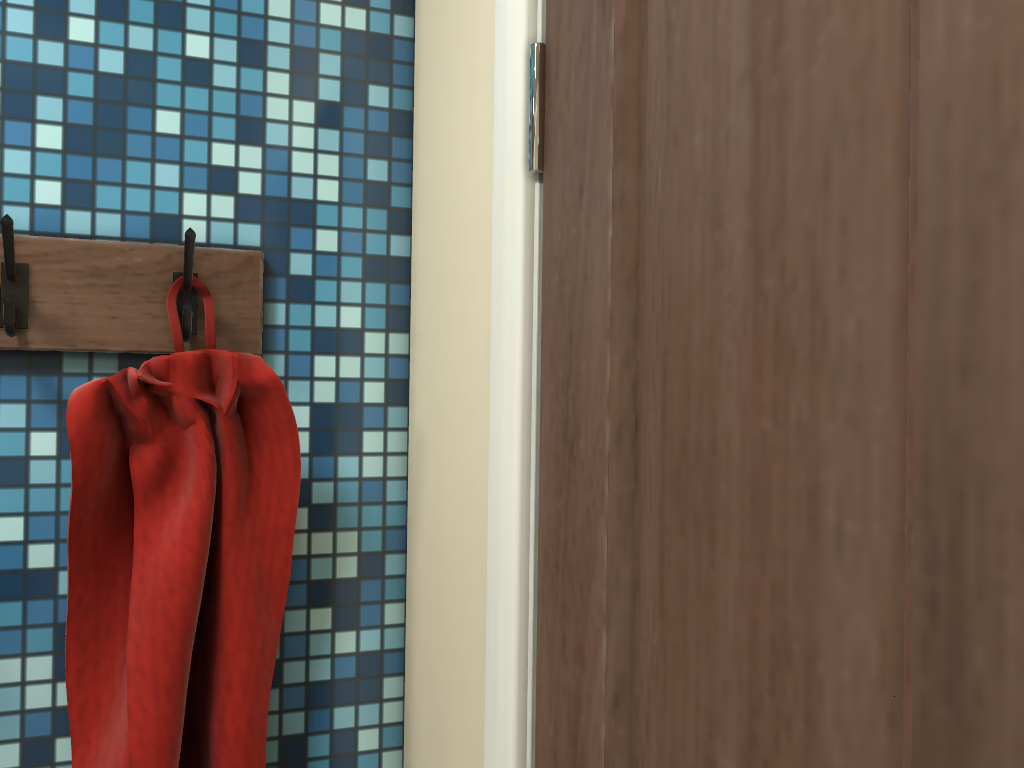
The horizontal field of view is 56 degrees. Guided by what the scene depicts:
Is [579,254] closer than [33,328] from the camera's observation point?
Yes

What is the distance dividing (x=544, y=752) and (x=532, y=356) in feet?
0.90

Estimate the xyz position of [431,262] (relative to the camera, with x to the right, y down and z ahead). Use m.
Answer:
(-0.077, -0.116, 0.912)

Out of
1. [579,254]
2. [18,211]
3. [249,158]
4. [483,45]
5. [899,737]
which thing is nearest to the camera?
[899,737]

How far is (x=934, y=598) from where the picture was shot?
341 mm

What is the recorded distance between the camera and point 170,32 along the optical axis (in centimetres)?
89.2

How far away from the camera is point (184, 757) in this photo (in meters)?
0.88

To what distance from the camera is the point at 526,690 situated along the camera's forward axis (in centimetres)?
67.7

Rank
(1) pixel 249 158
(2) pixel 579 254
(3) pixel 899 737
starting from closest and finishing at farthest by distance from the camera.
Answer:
1. (3) pixel 899 737
2. (2) pixel 579 254
3. (1) pixel 249 158

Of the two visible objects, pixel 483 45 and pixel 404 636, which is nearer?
pixel 483 45

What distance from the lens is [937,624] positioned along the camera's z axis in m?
0.34

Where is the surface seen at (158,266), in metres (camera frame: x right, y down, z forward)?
(-0.323, -0.107, 0.871)

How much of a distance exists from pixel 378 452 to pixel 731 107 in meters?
0.59

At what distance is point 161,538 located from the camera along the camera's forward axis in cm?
82.4

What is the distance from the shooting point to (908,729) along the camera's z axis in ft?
1.16

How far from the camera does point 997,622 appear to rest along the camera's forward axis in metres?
0.32

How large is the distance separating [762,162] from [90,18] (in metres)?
0.69

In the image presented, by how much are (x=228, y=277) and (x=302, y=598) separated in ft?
1.05

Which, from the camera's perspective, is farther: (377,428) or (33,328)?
(377,428)

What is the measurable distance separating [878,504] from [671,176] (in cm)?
22.1

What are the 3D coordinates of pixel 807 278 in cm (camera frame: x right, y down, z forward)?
(12.8, -4.6, 41.3)

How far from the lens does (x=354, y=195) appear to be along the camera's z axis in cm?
95.6

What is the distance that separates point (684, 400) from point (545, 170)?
0.24m
